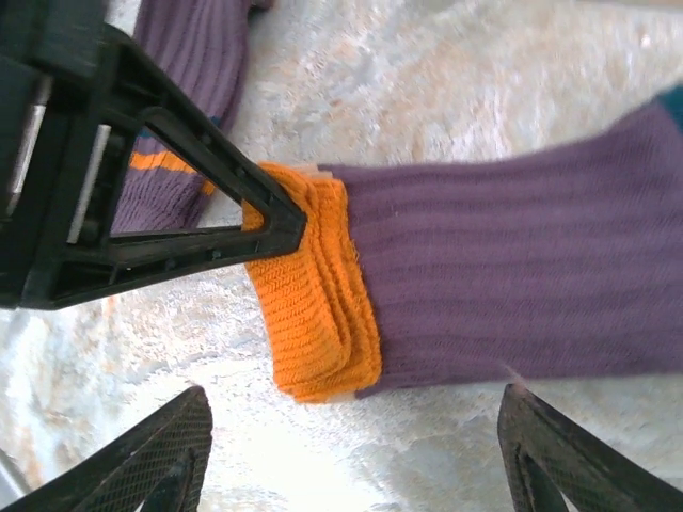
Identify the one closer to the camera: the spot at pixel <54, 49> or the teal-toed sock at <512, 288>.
spot at pixel <54, 49>

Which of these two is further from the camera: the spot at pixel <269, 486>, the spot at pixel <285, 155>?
spot at pixel <285, 155>

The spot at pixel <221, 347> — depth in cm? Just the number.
18.1

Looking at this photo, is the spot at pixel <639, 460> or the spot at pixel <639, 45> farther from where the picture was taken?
spot at pixel <639, 45>

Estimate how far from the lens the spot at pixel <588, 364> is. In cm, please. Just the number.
12.8

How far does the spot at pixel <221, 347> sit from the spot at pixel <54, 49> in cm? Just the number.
13.4

